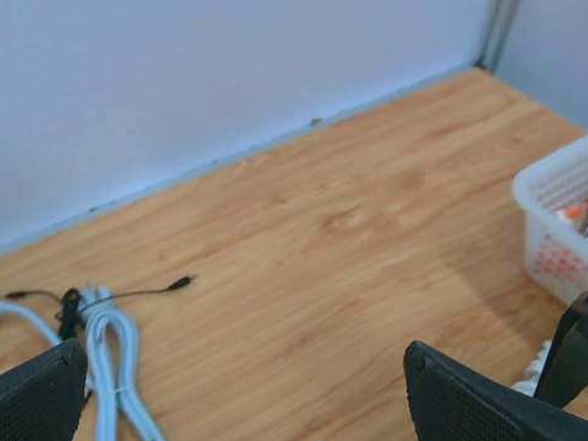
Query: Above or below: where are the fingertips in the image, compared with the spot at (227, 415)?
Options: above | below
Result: above
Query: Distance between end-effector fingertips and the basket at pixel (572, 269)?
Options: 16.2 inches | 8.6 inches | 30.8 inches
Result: 16.2 inches
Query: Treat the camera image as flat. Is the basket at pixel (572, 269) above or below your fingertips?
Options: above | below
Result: above
